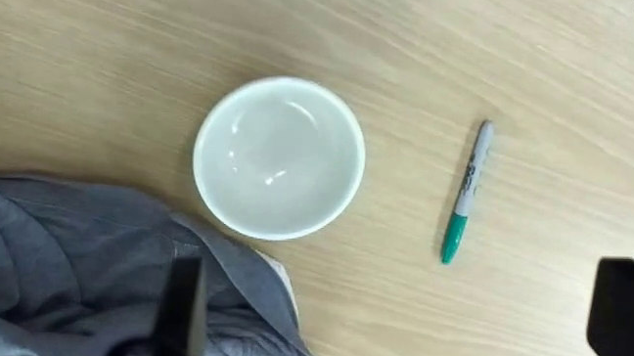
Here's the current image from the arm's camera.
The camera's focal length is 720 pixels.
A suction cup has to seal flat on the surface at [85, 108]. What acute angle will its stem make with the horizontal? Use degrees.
90
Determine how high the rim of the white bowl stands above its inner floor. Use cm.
5.1
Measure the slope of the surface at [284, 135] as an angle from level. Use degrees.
3
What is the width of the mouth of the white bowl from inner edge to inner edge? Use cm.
11.6
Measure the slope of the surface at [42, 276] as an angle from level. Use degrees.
26
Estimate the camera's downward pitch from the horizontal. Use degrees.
66
